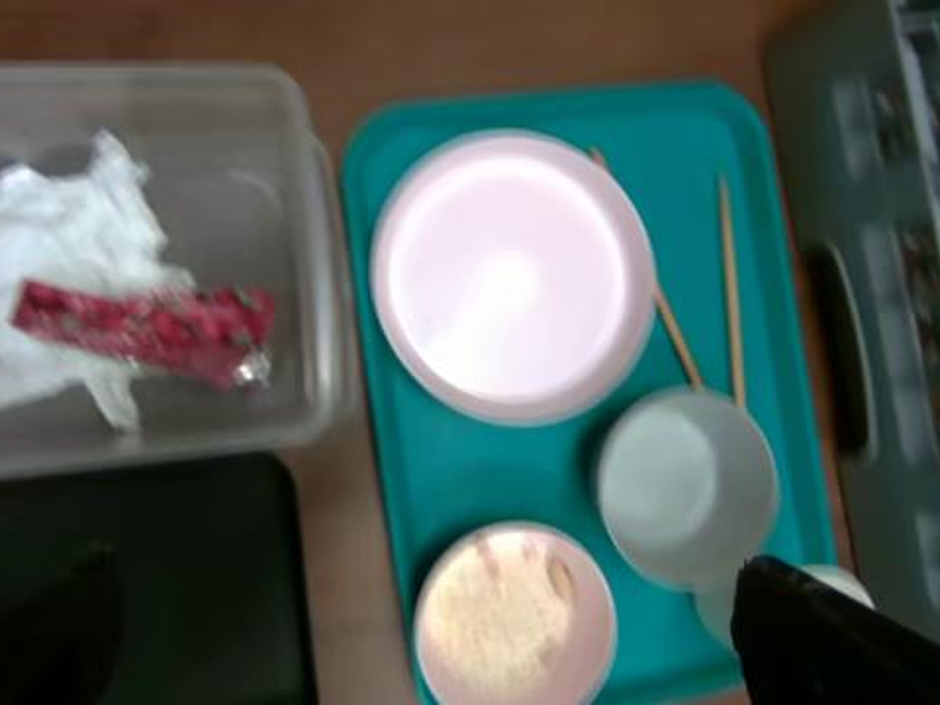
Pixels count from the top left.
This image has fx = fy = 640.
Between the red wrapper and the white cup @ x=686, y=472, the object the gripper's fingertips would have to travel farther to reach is the white cup.
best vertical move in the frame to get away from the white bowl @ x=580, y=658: up
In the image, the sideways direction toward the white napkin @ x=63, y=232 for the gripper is left.
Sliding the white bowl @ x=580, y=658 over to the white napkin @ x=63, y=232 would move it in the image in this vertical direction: up.
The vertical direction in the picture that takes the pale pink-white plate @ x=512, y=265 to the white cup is down.
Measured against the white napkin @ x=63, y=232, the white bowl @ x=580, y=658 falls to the right in the image.
